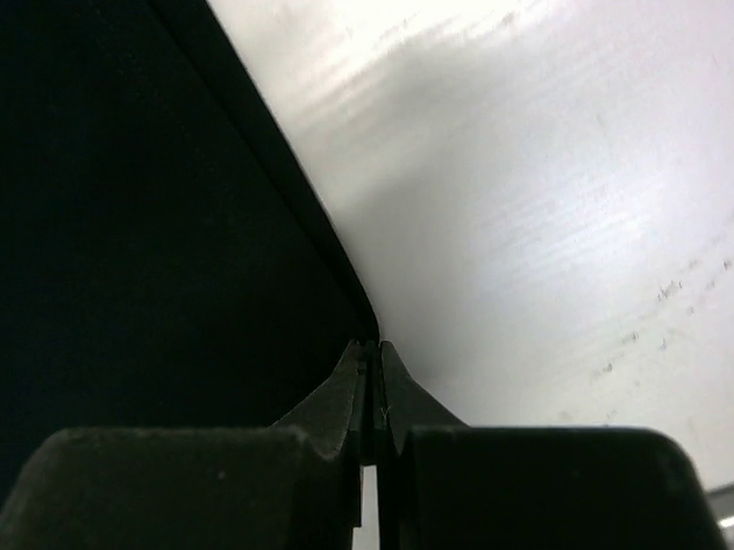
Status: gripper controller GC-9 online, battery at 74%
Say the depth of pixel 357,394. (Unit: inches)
That's 3.8 inches.
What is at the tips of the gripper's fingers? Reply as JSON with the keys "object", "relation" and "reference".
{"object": "black cloth", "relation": "next to", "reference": "gripper fingertips"}
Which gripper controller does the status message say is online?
The gripper controller that is online is GC-9.
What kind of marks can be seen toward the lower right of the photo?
small dark specks or scuffs
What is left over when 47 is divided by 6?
5
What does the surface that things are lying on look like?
It is a smooth, white, slightly shiny surface.
